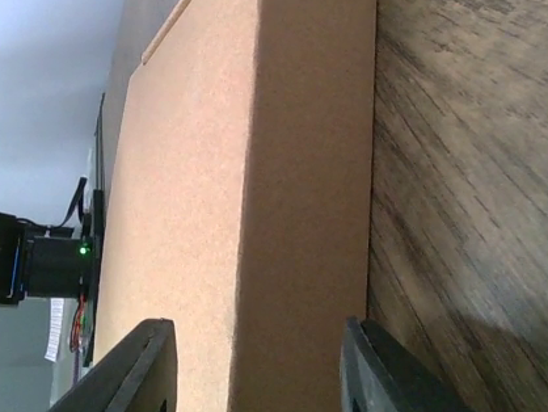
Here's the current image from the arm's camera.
Check the distance from my fingertips to the box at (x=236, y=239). Use cm. Something like 2.1 cm.
